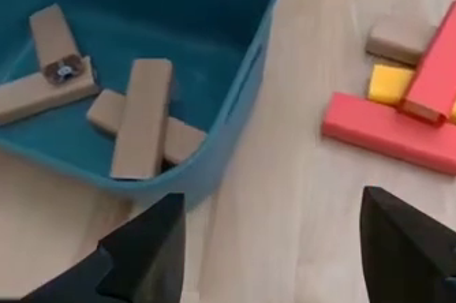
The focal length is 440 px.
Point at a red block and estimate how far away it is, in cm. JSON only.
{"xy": [362, 123], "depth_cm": 23.9}
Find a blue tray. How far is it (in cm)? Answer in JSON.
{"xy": [144, 12], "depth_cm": 29.9}
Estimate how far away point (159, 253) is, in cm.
7.8
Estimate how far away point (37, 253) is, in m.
0.249
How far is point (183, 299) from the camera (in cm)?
22.5
